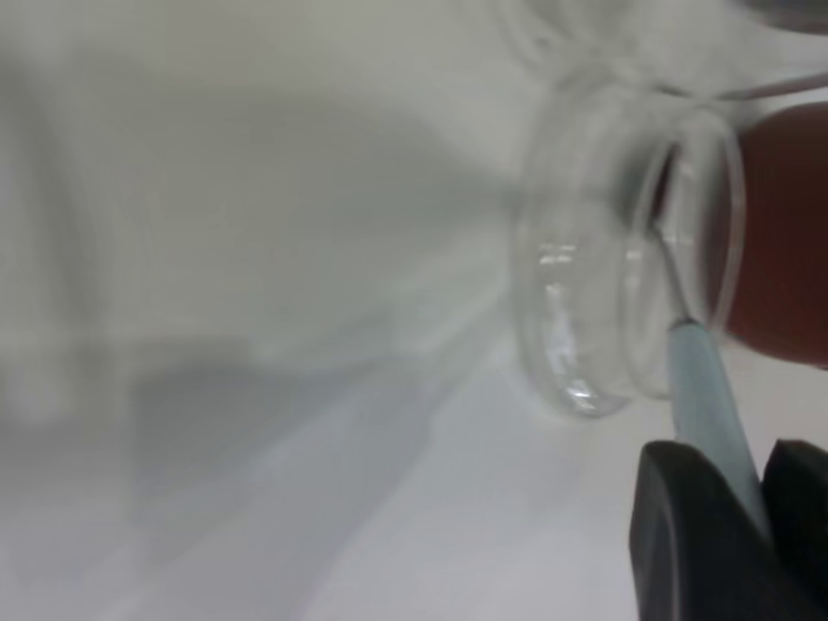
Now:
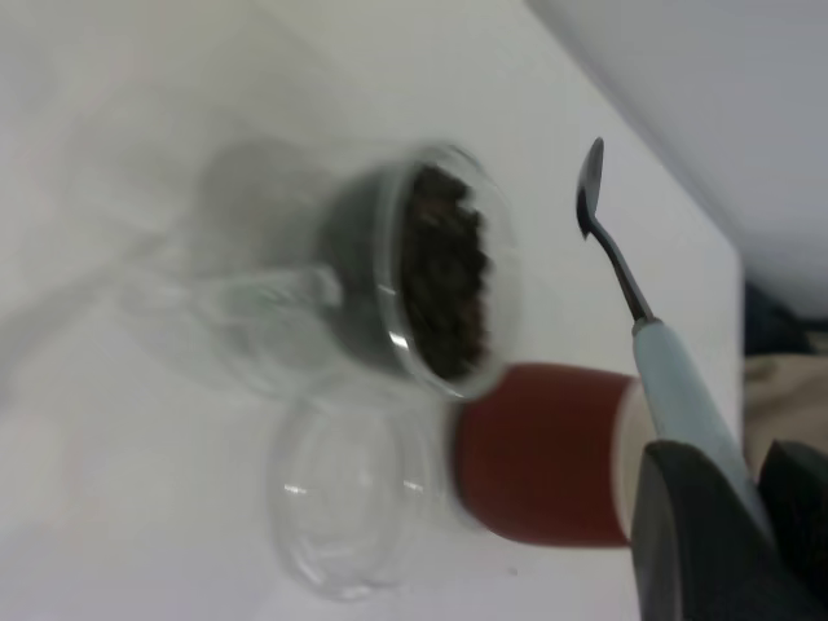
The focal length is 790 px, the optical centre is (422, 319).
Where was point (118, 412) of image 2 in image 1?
[307, 22]
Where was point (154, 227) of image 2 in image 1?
out of view
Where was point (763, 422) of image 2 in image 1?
out of view
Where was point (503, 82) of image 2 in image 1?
out of view
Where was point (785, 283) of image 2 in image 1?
out of view
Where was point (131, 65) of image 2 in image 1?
out of view
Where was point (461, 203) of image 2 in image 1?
out of view
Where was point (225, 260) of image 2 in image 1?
out of view
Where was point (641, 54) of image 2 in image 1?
out of view
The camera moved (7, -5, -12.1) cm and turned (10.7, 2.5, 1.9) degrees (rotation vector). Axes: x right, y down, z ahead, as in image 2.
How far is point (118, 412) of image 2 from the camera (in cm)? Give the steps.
Match in image 1: (307, 22)
Lens distortion: small
Corrected for the turn = (307, 22) rotated by (-10.7, -2.5, -1.9) degrees = (271, 184)
Parallax in y = 184 - 412 = -228 px
Pixels from centre = 184 - 319 = -135 px
Depth = (focal length * move down - pixels from centre * move ahead) / parallax = (790 * (-5) - (-135) * (-12.1)) / (-228) = (-3950 - 1633.5) / (-228) = -5583.5 / (-228) = 24.5 cm
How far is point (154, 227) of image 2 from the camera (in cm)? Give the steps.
Match in image 1: out of view, so can't triangulate
Estimated depth: about 25.7 cm
